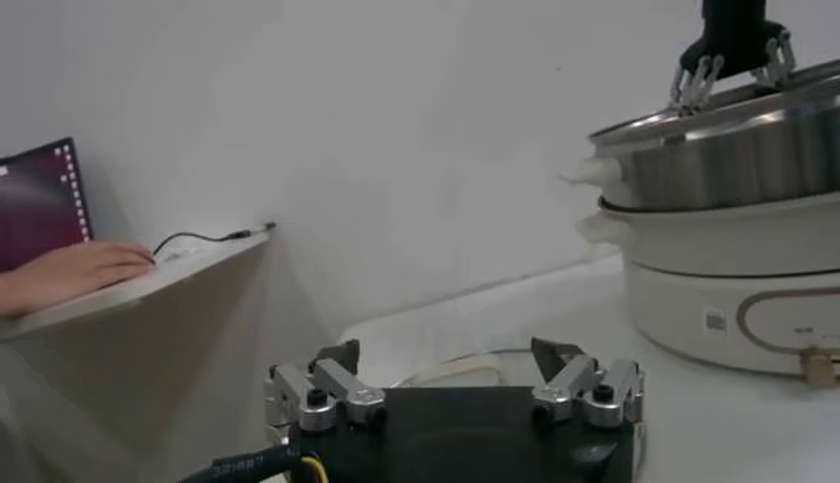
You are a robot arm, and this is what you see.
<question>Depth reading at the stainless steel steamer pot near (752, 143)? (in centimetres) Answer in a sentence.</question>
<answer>Its depth is about 29.8 centimeters.</answer>
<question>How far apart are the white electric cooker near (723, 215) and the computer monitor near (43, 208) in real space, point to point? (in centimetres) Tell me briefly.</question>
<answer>101.4 centimeters or so.</answer>
